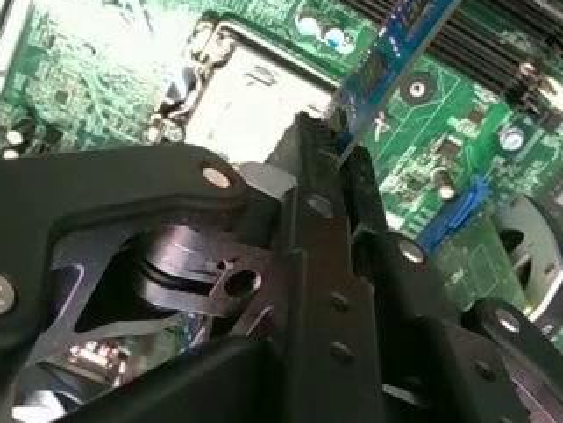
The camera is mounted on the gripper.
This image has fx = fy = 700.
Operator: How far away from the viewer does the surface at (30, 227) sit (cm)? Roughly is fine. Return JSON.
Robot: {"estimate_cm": 8}
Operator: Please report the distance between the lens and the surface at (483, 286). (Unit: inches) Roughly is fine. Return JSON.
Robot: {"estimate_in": 9}
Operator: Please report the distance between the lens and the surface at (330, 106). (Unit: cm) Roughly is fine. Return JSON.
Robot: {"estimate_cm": 18}
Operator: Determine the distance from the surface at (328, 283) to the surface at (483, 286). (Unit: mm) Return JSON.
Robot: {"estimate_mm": 129}
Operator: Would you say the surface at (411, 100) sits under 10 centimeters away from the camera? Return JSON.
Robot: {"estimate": false}
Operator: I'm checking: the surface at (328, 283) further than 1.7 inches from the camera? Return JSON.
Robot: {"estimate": true}
